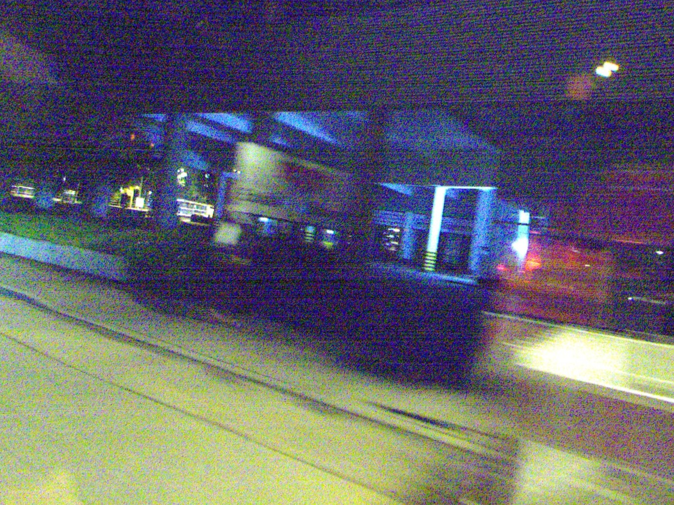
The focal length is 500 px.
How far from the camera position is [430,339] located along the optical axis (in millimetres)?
8594

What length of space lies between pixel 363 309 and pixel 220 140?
960 inches

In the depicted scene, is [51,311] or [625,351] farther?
[625,351]

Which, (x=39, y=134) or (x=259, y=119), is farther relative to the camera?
(x=259, y=119)

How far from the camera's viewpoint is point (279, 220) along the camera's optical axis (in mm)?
11528

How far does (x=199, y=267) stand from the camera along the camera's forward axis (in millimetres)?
10422

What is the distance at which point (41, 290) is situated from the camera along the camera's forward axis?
30.3ft

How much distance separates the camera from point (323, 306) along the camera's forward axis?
10.8m

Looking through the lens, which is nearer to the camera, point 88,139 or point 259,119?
point 88,139

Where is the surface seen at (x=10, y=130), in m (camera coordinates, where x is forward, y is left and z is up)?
(15.01, 9.08, 3.29)

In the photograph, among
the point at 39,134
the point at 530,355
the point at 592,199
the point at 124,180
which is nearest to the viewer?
the point at 530,355

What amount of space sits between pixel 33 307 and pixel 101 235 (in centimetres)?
610

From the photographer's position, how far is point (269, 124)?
1703 centimetres

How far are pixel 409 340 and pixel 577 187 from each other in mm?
15404

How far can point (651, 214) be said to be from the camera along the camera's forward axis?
3857mm

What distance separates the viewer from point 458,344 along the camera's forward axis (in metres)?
8.43

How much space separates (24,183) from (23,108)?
4.10 meters

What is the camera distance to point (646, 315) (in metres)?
17.5

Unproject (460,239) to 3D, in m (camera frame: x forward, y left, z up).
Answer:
(42.42, -10.70, 1.05)

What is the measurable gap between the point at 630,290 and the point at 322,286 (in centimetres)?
1322

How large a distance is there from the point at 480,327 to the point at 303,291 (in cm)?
400

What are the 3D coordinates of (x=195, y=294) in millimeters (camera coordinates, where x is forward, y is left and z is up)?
(10376, 2798, -808)

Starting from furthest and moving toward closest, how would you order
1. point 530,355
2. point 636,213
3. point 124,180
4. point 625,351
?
point 124,180 → point 625,351 → point 530,355 → point 636,213
